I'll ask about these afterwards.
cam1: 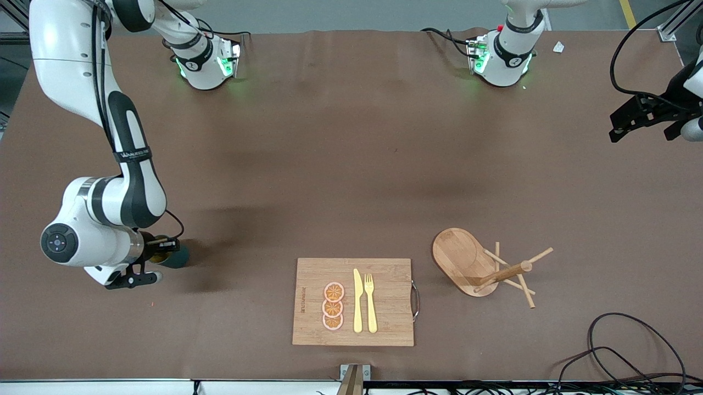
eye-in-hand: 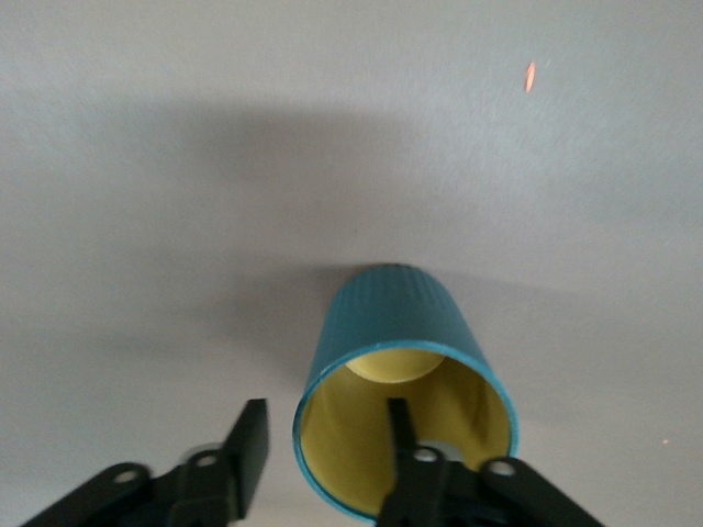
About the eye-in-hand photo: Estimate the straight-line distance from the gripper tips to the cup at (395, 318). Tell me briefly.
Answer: My estimate: 1.9 inches.
